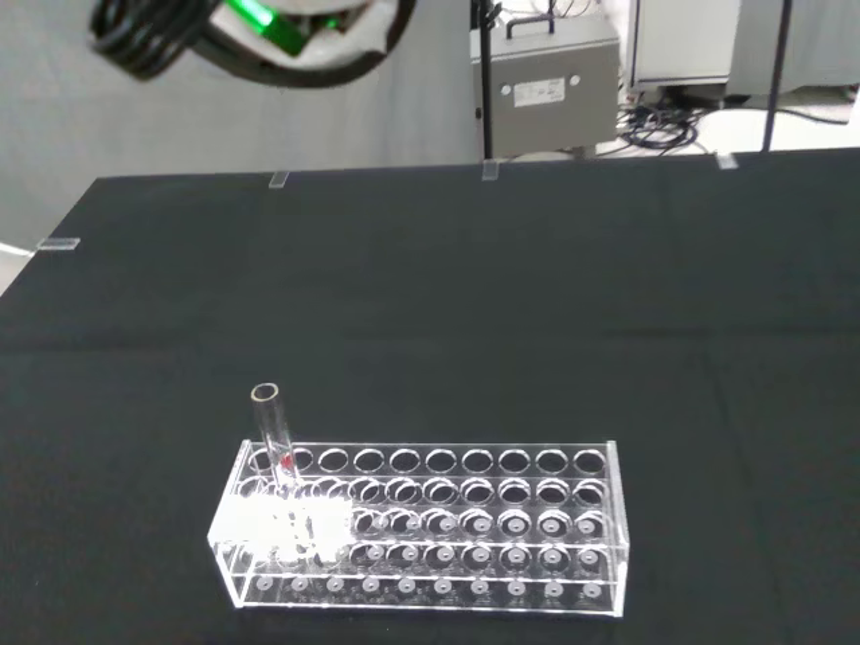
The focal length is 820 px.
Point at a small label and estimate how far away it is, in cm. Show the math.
Pixel: (544, 92)
Endpoints: (514, 95), (564, 89)
Size in the image = sqrt((564 - 514)^2 + (95 - 89)^2) = 50 px
True size ≈ 12.8 cm
Depth = focal length * true size / size in the image = 820 * 12.8 / 50 = 209.9 cm
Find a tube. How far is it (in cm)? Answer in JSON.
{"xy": [269, 427], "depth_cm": 49.2}
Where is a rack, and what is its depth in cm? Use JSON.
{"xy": [427, 527], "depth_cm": 53.1}
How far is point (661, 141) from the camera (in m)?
2.413
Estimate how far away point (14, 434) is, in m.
0.691
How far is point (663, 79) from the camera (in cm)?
245.6
